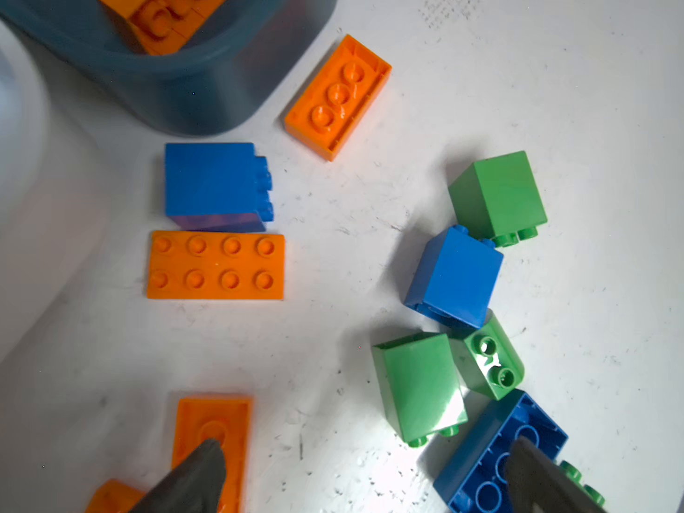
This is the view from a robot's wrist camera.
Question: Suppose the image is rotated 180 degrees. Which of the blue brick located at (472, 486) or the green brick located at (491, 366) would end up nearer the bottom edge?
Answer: the green brick

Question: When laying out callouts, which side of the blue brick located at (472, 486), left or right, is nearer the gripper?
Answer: left

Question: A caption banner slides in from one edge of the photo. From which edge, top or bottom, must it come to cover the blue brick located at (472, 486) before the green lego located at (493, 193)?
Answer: bottom

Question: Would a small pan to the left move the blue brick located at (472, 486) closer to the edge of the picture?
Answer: yes

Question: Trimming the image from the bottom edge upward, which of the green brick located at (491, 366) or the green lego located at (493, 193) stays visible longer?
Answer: the green lego

